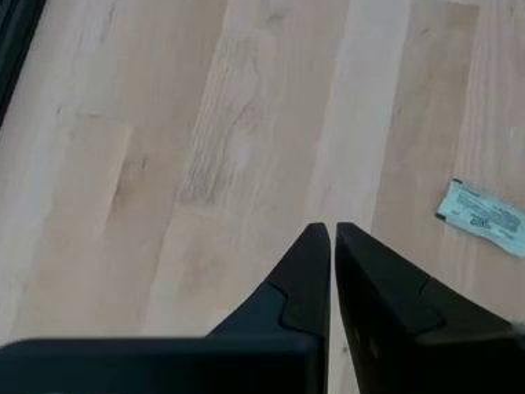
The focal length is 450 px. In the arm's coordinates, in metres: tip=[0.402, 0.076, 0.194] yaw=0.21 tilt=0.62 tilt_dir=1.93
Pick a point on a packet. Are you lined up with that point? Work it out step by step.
Packet: at (485, 216)
Going straight down, the gripper lands at: (333, 263)
Offset right in the picture ≈ 0.099 m
Offset up in the picture ≈ 0.028 m
Picture right, in the arm's axes = (cos(yaw), sin(yaw)) = (cos(0.21), sin(0.21)) = (0.978, 0.208)
Picture up, in the arm's axes = (-sin(yaw), cos(yaw)) = (-0.208, 0.978)
Move = offset right × picture right + offset up × picture up = 0.099 × (0.978, 0.208) + 0.028 × (-0.208, 0.978) = (0.091, 0.048) m
Goal = tip + move = (0.402, 0.076) + (0.091, 0.048) = (0.493, 0.124) m
Distance to move = √(0.091² + 0.048²) = 0.103 m
Lined up (within 0.02 m)? 0.103 ≥ 0.02, so no
